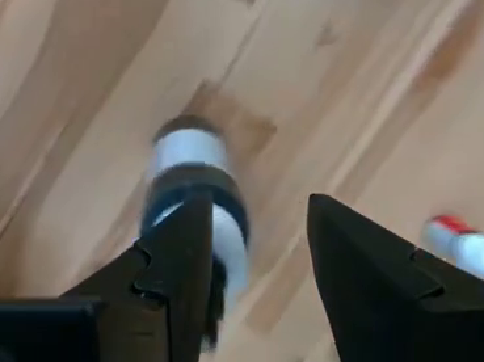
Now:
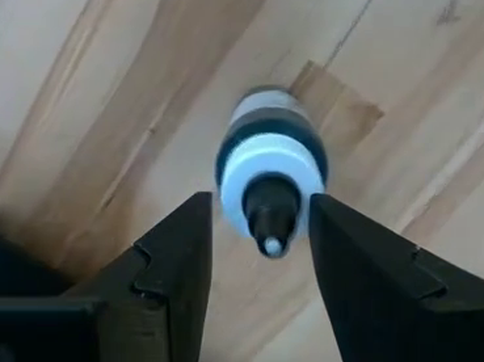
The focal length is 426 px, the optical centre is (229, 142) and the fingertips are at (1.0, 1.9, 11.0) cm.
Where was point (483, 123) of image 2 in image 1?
[363, 134]
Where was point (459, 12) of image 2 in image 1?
[336, 33]
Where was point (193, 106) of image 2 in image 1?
[89, 130]
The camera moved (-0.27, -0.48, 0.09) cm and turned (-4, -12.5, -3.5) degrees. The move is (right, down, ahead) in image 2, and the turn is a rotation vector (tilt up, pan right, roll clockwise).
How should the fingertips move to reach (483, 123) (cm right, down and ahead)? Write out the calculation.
Match in image 1: (363, 134)
Lens distortion: small
Corrected for the turn = (363, 134) rotated by (4, 12.5, 3.5) degrees = (476, 114)
Disparity in y = 114 - 123 = -9 px, too small to triangulate
Depth by eye ≈ 20.0 cm
Right of the camera ≈ 12.1 cm
Down from the camera ≈ -0.9 cm
From the fingertips = (right, down, depth) - fingertips = (12.1, -0.9, 20.0) - (1.0, 1.9, 11.0) = (11.1, -2.8, 9.0) cm
Would closing now pinch that exact spot? no
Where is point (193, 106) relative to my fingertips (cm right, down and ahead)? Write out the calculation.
Match in image 1: (89, 130)
Lens distortion: small
Corrected for the turn = (89, 130) rotated by (4, 12.5, 3.5) degrees = (188, 96)
Disparity in y = 96 - 106 = -10 px
Pixels from centre = 96 - 142 = -46 px
Depth = (focal length * move down - pixels from centre * move ahead) / disparity = (426 * (-0.48) - (-46) * 0.09) / (-10) = (-204.48 - (-4.14)) / (-10) = -200.34 / (-10) = 20.0 cm
Right of the camera = (x - centre x) * depth / focal length = (193 - 229) * 20.0 / 426 = -1.7 cm
Down from the camera = (y - centre y) * depth / focal length = (106 - 142) * 20.0 / 426 = -1.7 cm
From the fingertips = (right, down, depth) - fingertips = (-1.7, -1.7, 20.0) - (1.0, 1.9, 11.0) = (-2.7, -3.6, 9.0) cm
Would closing now pinch that exact spot? no
